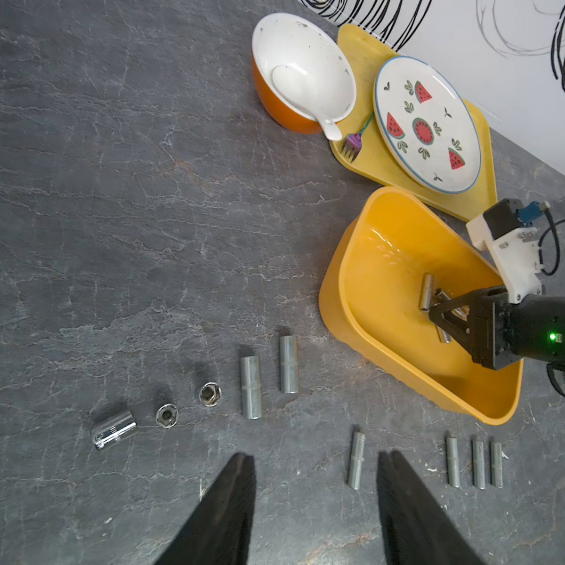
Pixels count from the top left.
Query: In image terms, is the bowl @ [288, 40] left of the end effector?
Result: Yes
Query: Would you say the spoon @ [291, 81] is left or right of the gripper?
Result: Left
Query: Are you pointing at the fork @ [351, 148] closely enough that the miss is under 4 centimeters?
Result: No
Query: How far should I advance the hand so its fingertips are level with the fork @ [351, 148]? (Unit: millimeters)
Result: 360 millimeters
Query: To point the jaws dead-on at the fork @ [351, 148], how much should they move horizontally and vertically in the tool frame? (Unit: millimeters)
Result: Right 45 millimeters and up 54 millimeters
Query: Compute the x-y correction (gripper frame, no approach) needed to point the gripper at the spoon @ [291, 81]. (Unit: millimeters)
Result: Left 27 millimeters and up 121 millimeters
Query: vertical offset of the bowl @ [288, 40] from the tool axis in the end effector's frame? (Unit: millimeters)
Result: Up 155 millimeters
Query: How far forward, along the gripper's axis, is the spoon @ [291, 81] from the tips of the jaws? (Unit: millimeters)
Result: 361 millimeters
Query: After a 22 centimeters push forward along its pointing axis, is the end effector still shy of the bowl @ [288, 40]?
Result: Yes
